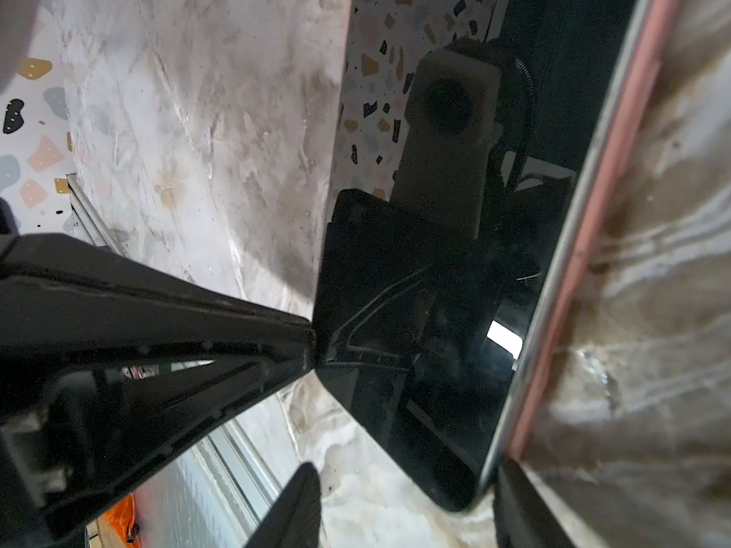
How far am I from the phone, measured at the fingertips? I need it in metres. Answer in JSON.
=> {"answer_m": 0.049}
